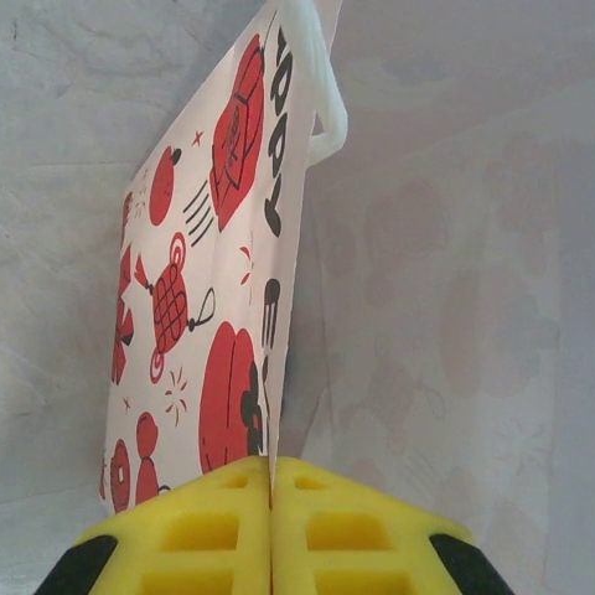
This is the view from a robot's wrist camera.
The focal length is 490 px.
fingertips → the paper bag located at (212, 310) ... 0.066m
